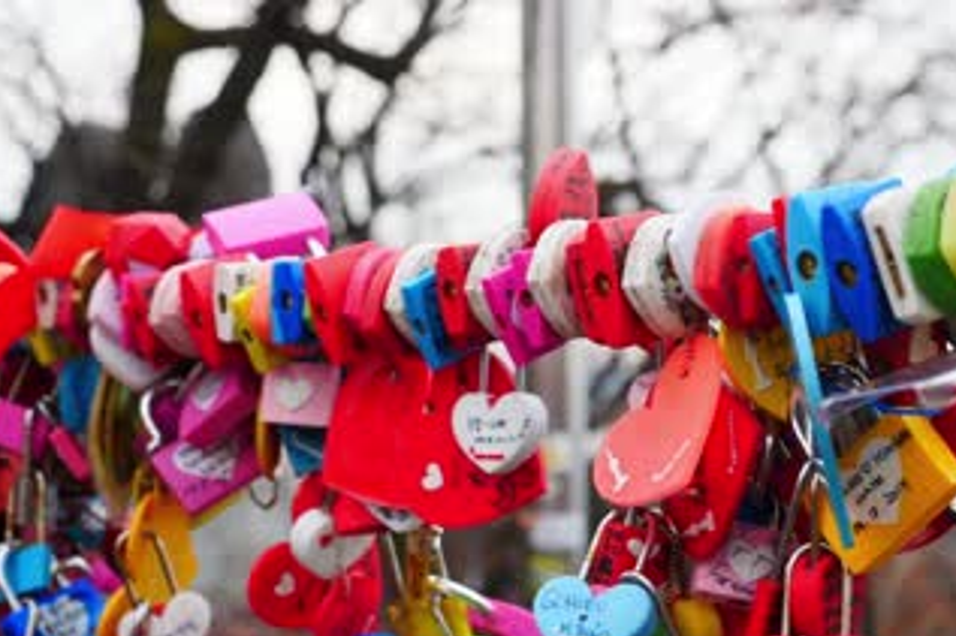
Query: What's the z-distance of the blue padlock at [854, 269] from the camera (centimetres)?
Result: 81.6 centimetres
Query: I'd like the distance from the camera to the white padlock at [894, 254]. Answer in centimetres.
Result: 80.2 centimetres
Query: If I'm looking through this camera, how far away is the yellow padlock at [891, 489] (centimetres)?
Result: 84.0 centimetres
